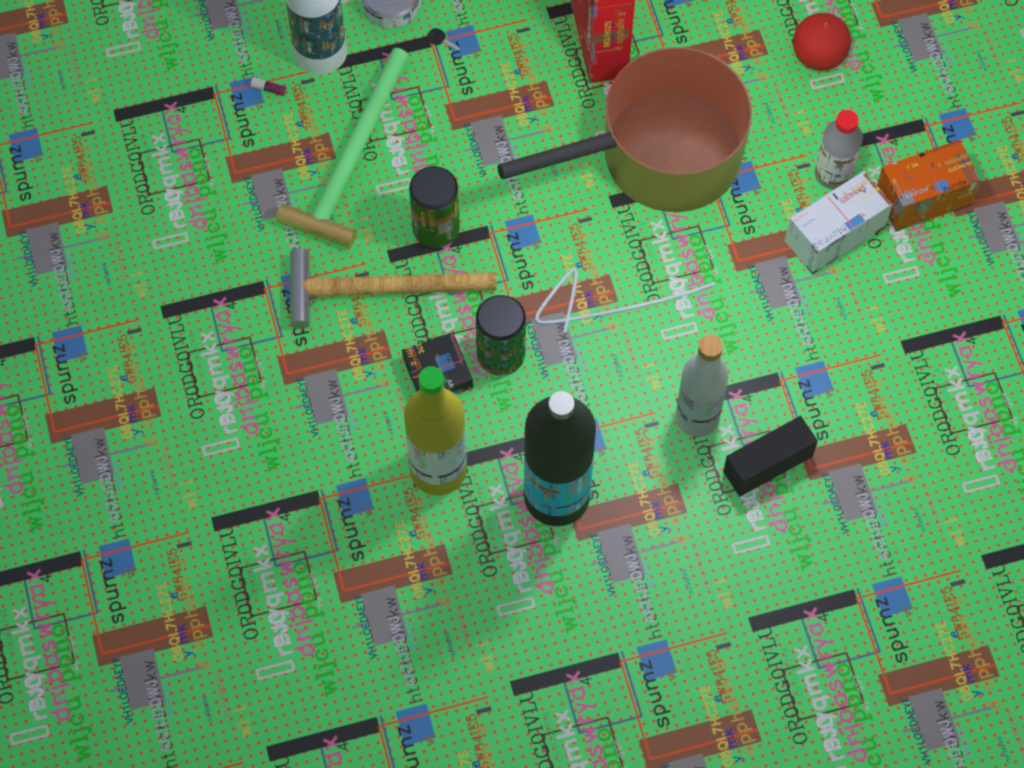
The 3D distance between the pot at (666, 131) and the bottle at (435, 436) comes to 0.7 metres.
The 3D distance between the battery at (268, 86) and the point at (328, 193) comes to 0.2 metres.
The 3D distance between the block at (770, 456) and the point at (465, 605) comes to 0.4 metres.
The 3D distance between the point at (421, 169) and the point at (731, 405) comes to 0.5 metres.
